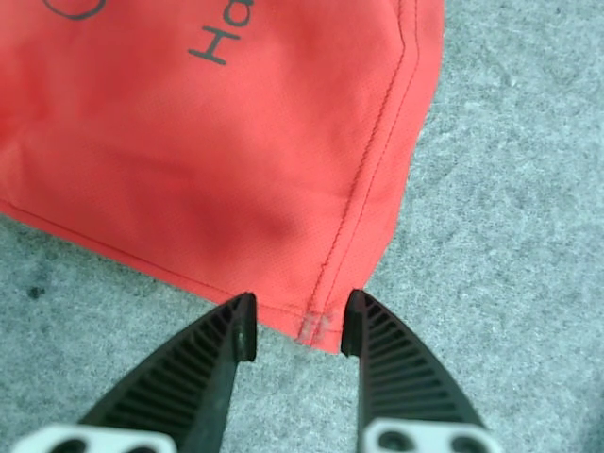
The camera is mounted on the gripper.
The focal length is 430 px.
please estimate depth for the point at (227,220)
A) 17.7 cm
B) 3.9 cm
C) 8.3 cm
A

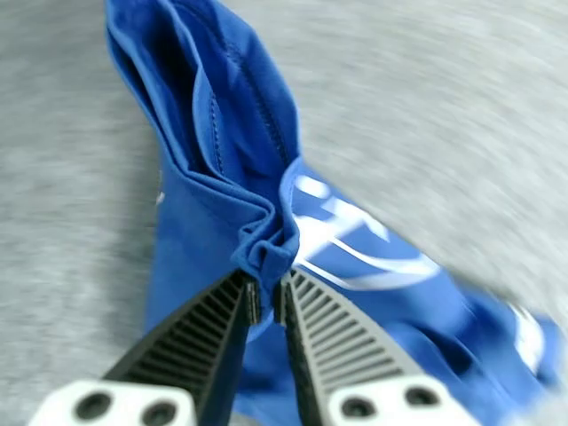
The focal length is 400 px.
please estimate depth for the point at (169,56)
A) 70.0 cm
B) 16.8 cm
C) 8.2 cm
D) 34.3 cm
B

